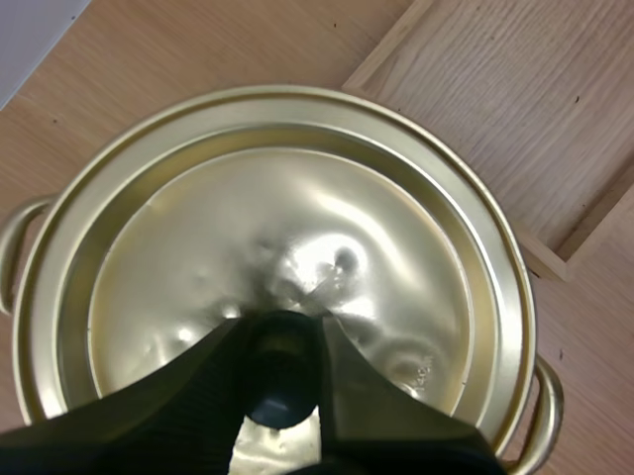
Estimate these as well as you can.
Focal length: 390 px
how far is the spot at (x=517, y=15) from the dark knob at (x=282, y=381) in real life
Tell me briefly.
Roughly 23.4 cm in a straight line.

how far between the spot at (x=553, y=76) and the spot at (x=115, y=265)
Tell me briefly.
I get 24.4 cm.

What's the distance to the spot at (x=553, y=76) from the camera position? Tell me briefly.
Its depth is about 21.9 cm.

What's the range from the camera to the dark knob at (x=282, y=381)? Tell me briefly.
Close to 11.0 cm.

